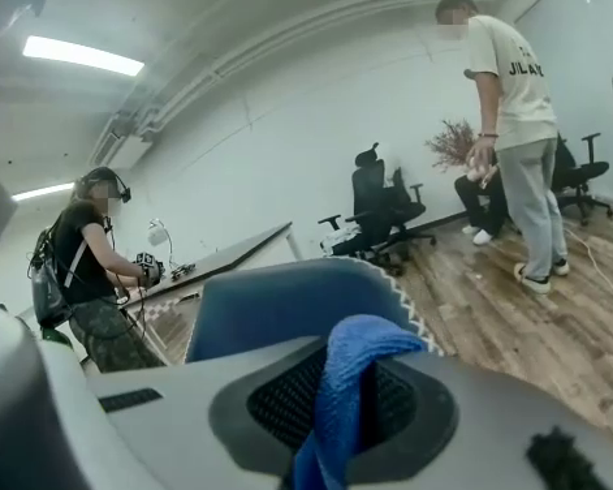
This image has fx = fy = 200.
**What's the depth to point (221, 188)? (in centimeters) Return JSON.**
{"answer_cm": 292.4}

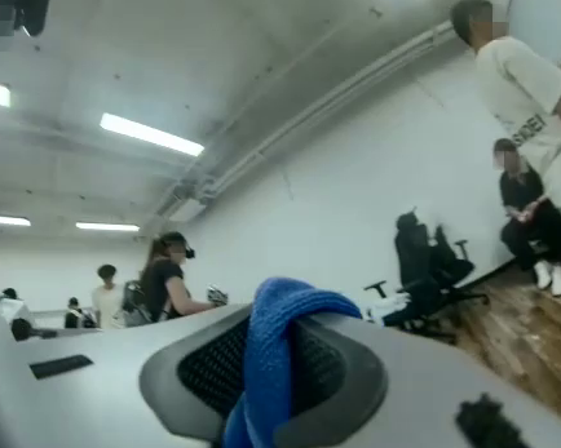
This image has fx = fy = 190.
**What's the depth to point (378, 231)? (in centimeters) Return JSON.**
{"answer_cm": 238.4}

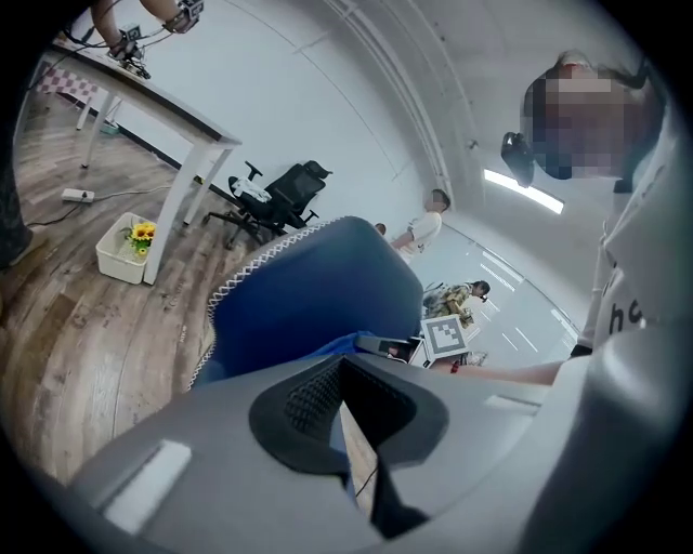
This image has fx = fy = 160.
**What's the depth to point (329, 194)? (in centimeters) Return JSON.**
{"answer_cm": 245.3}

